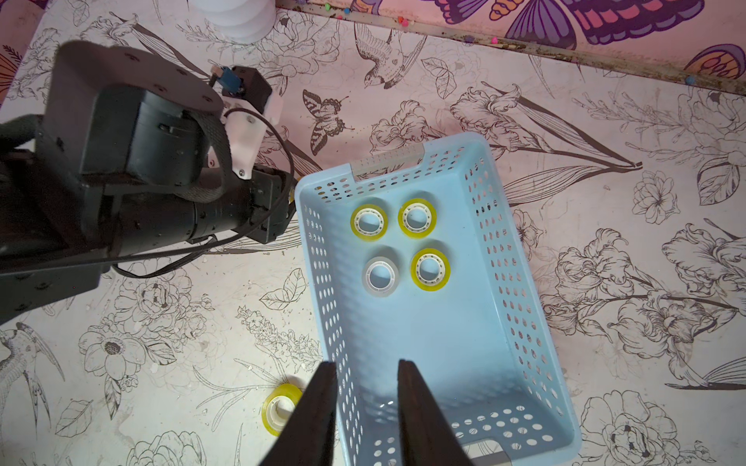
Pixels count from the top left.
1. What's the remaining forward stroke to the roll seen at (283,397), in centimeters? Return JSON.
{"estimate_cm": 13.4}
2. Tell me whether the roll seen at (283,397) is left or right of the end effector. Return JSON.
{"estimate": "left"}
